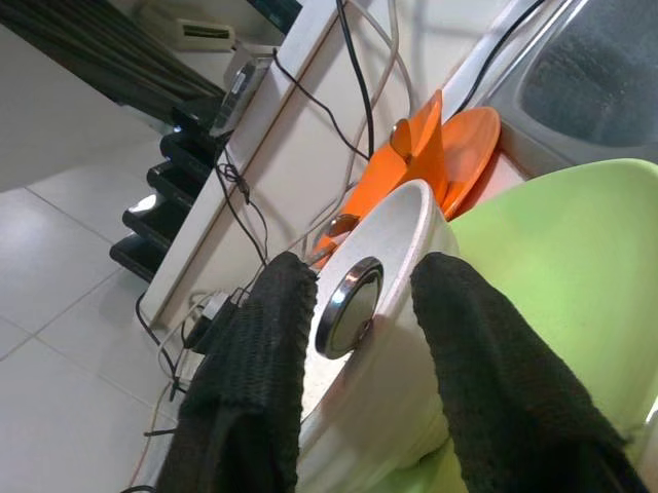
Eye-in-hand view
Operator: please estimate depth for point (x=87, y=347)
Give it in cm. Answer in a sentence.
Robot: From where the picture was taken, point (x=87, y=347) is about 71.5 cm away.
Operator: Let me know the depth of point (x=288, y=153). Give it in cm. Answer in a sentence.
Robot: Point (x=288, y=153) has a depth from the camera of 61.6 cm.
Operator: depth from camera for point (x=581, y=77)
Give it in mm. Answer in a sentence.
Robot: The camera sees point (x=581, y=77) at a depth of 418 mm.
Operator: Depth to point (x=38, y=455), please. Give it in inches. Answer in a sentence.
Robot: Along the camera's viewing axis, point (x=38, y=455) is 22.3 in out.
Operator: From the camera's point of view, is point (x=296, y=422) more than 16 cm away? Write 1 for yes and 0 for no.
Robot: 0
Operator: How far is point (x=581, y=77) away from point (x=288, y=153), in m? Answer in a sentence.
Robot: A straight line from point (x=581, y=77) to point (x=288, y=153) would be 0.377 m long.
